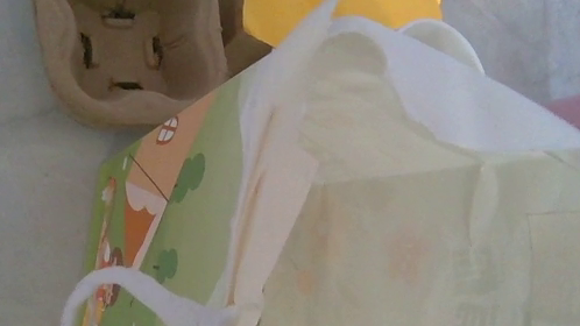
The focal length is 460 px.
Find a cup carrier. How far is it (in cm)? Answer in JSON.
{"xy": [124, 30], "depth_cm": 29.2}
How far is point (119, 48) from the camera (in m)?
0.291
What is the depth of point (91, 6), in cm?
27.8
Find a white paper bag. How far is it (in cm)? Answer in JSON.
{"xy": [419, 235], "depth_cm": 21.7}
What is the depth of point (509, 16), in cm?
51.3
